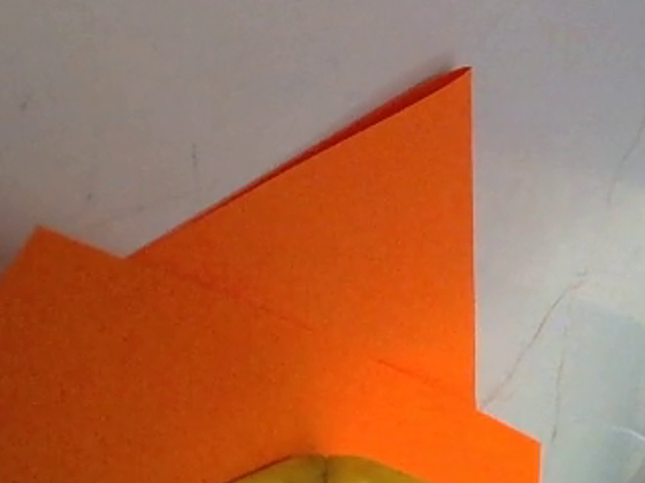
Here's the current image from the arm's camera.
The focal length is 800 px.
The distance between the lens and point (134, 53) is 61 mm.
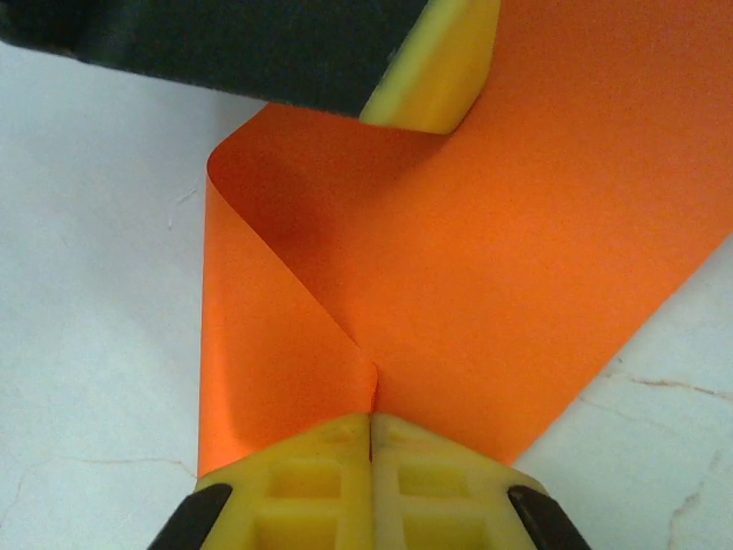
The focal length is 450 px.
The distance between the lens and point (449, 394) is 92 mm.
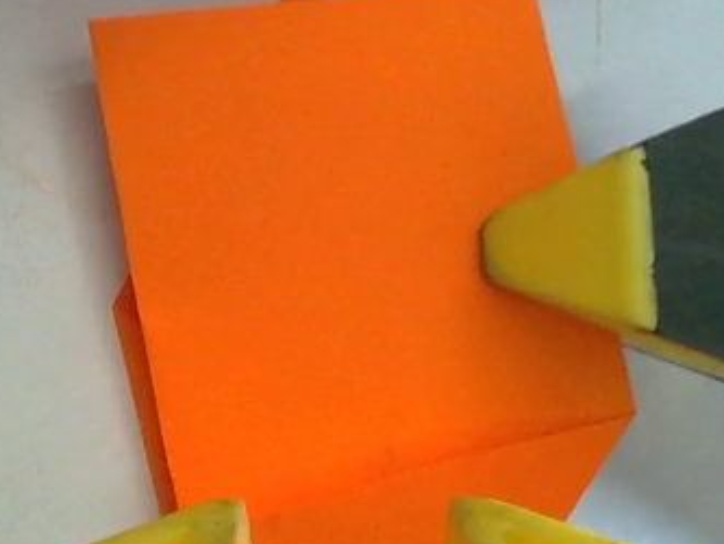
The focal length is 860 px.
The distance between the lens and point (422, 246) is 181 mm.
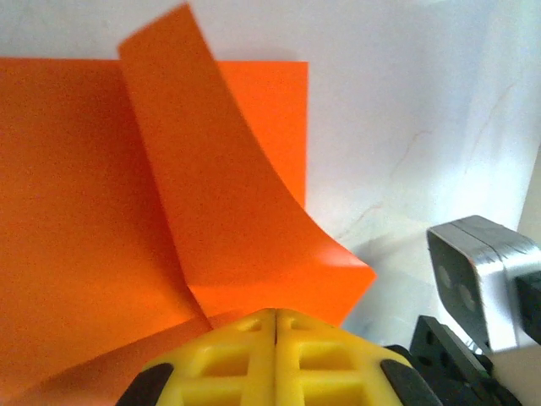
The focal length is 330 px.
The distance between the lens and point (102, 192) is 76 mm.
